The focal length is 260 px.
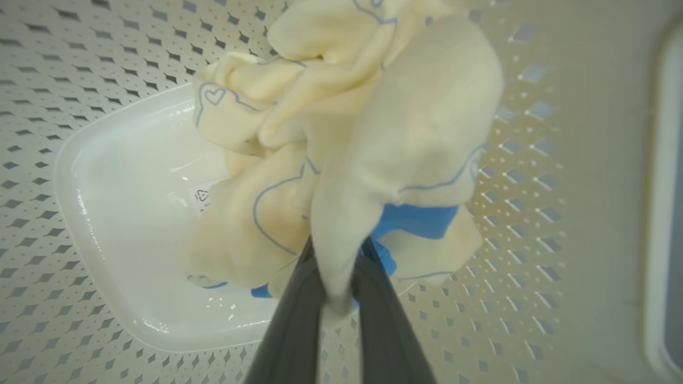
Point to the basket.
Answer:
(53,80)

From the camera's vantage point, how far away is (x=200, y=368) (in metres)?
0.185

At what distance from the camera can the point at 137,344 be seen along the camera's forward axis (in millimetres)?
190

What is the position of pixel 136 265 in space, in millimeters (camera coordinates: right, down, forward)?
(-146, 58, 180)

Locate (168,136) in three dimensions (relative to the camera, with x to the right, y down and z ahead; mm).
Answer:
(-108, -30, 159)

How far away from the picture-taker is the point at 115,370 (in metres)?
0.176

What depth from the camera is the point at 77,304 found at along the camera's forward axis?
0.169 meters

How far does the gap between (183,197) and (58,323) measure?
0.388ft

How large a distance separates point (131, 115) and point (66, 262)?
115mm

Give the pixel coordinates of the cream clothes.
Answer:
[384, 133]

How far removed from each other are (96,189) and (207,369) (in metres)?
0.147

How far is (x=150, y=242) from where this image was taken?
176 mm

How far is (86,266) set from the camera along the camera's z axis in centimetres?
17.6

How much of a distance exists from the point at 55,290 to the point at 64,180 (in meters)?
0.073

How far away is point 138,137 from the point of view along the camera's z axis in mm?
157

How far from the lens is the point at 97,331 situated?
17.8 cm
